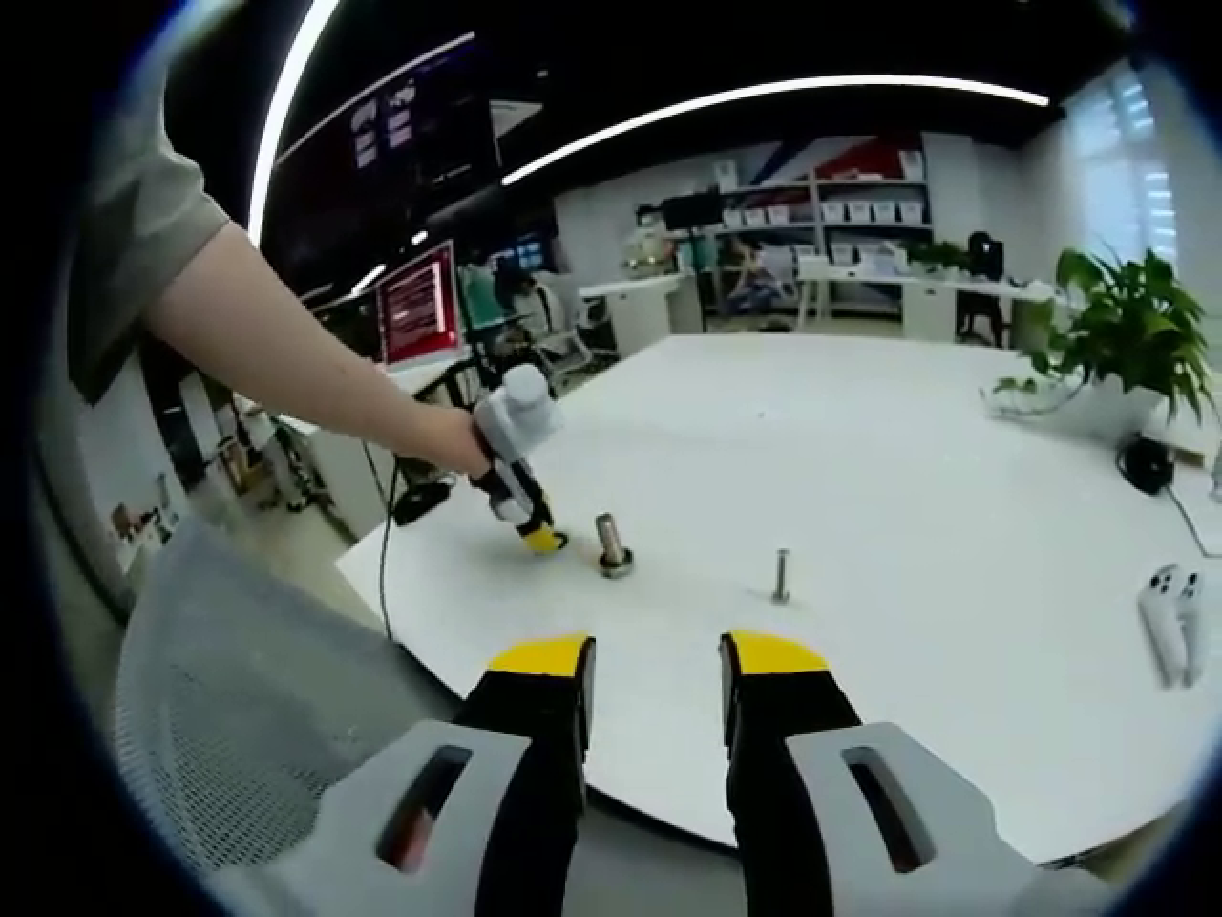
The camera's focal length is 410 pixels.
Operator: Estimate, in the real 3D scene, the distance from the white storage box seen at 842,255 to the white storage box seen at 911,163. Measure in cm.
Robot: 163.7 centimetres
